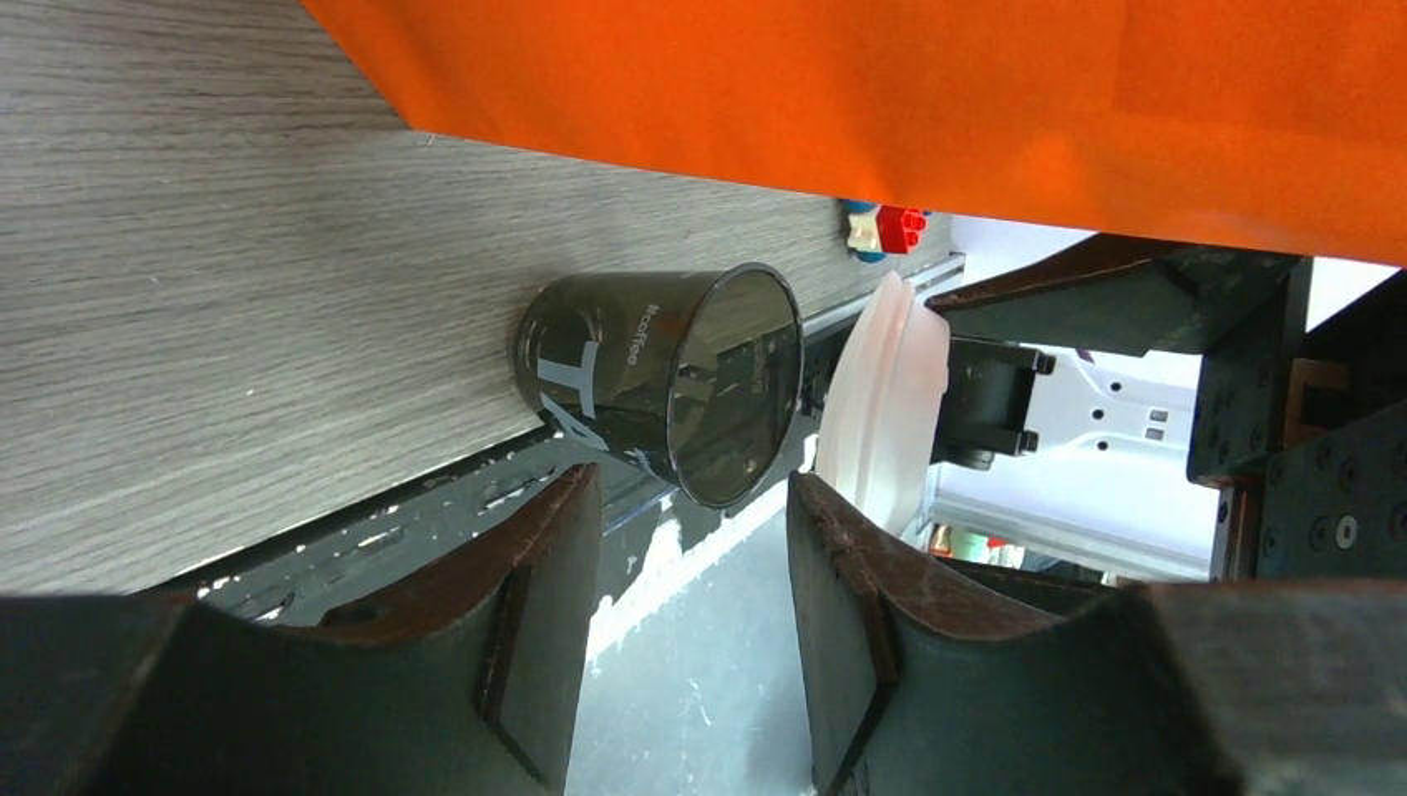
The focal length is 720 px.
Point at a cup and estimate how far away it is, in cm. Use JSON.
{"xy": [657, 355], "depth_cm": 22.6}
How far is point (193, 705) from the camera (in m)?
0.035
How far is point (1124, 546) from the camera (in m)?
0.739
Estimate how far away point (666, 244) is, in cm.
35.3
